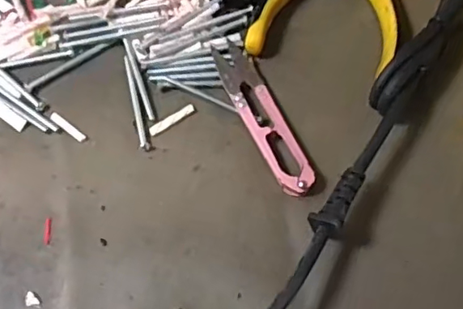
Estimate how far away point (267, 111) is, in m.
0.302
